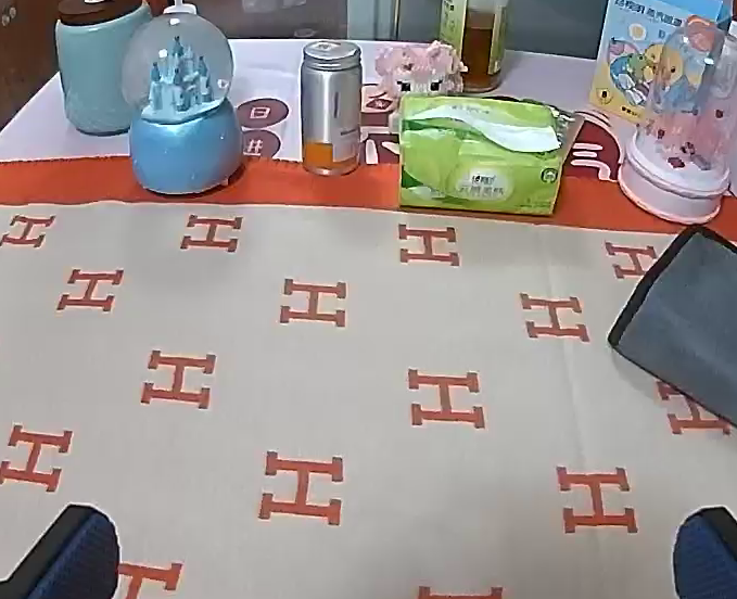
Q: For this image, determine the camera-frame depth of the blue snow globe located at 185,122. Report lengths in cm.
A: 52.8 cm.
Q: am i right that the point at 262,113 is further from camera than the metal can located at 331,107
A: Yes.
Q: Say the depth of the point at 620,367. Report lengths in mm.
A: 444 mm.
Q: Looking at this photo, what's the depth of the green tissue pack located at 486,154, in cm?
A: 52.3 cm.
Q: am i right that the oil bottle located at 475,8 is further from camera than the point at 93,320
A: Yes.
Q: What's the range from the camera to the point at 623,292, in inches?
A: 19.6 in.
